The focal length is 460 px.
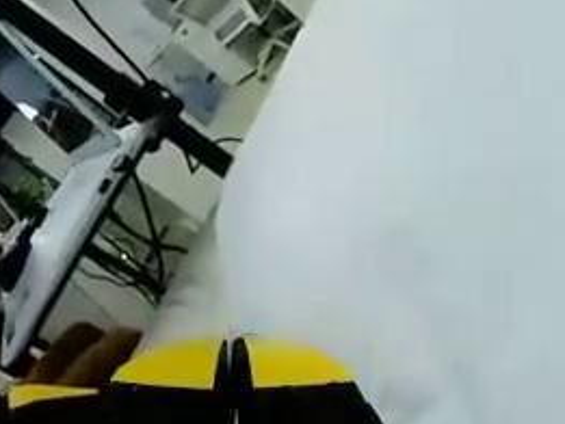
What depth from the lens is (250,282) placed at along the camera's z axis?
362 millimetres

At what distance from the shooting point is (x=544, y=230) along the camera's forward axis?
17.8 cm

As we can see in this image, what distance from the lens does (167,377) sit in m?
0.09

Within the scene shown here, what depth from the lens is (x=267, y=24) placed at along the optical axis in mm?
3065

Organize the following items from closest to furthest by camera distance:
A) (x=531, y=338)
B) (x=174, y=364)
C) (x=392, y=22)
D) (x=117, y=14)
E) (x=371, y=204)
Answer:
1. (x=174, y=364)
2. (x=531, y=338)
3. (x=371, y=204)
4. (x=392, y=22)
5. (x=117, y=14)

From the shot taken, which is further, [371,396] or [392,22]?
[392,22]

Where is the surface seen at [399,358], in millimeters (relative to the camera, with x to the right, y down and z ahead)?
(56, 70, 206)

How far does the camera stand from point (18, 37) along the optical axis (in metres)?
0.33

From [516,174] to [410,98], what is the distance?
0.459 feet

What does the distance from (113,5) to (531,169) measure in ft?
15.12

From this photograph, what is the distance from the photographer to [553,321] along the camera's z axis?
0.497ft

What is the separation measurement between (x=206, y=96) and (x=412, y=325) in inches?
148.37

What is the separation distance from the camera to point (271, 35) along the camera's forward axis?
10.294 ft

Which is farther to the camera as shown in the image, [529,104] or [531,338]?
[529,104]

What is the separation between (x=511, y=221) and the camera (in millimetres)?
196

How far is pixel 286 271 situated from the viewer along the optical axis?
0.33 m

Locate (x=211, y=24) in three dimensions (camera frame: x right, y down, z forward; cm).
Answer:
(-49.8, -134.1, 306.7)

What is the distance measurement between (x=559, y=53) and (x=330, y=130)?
0.22m

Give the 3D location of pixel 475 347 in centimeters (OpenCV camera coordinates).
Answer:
(8.1, 5.9, 17.6)

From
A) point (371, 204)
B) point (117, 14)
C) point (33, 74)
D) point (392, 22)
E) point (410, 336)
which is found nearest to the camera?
point (410, 336)

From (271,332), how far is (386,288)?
93mm

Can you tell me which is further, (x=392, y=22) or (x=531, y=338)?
(x=392, y=22)

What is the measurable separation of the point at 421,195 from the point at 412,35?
0.19 m
